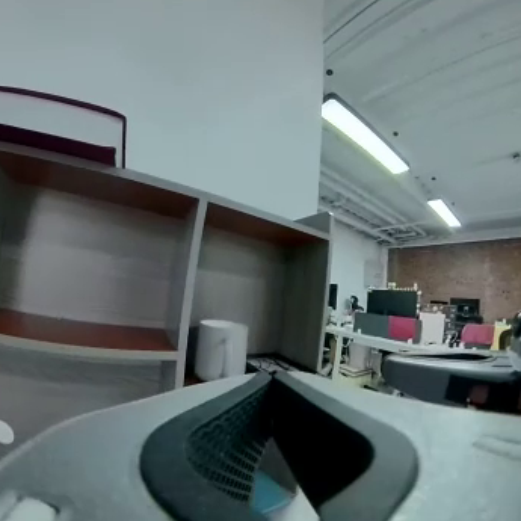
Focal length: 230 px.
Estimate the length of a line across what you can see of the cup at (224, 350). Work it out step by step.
Actual span ~ 8.2 cm
Edges: (195, 350), (246, 350)
Apparent span = 246 - 195 = 51 px
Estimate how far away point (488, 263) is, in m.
3.531
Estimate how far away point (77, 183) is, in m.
0.251
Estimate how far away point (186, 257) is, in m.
0.296
